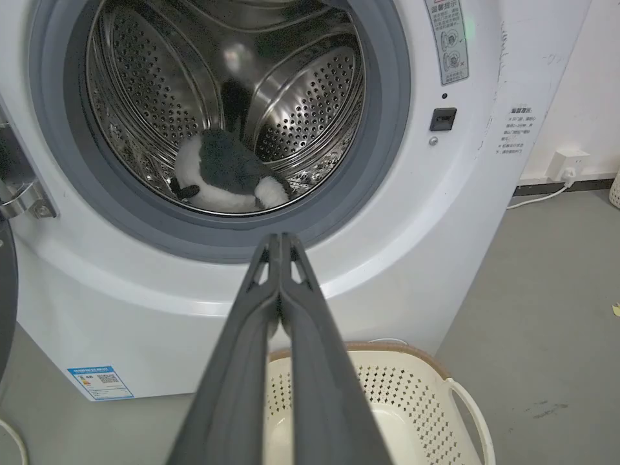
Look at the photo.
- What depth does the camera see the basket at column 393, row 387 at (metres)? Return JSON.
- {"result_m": 0.525}
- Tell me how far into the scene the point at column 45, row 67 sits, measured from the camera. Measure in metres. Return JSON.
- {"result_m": 0.225}
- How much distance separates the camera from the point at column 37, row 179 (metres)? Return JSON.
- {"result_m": 0.276}
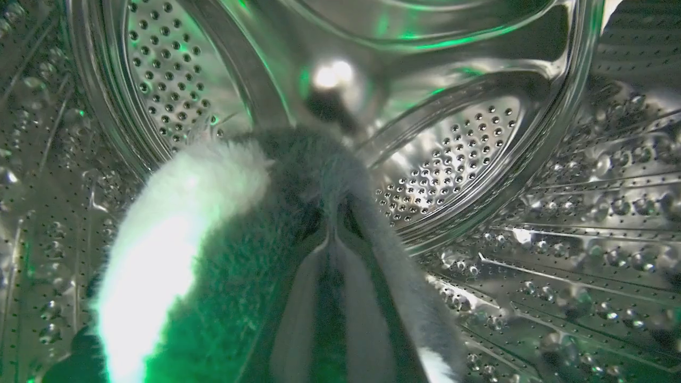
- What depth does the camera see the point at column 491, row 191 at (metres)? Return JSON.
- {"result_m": 0.342}
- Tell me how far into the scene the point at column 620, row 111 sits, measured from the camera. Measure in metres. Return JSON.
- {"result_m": 0.220}
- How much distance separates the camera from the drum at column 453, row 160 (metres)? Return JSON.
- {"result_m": 0.345}
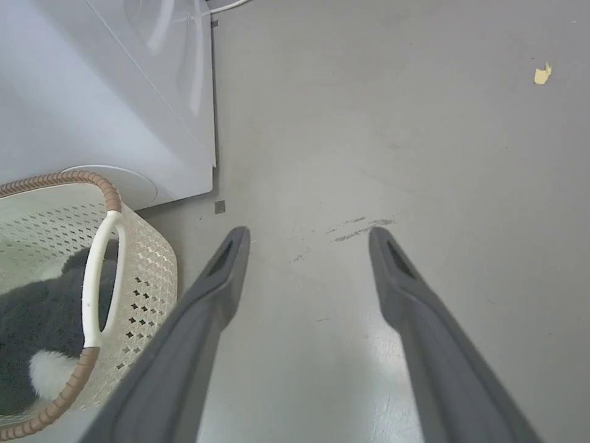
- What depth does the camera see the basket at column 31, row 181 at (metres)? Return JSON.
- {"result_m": 0.316}
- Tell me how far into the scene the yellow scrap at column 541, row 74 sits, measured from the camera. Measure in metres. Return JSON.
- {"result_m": 0.417}
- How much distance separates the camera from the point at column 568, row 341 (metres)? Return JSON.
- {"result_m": 0.293}
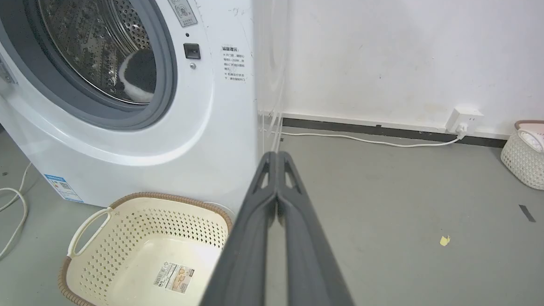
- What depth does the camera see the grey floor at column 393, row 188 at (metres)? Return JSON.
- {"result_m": 0.752}
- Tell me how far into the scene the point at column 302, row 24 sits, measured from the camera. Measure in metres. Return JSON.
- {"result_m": 0.724}
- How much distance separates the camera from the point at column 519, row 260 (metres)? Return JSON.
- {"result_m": 0.572}
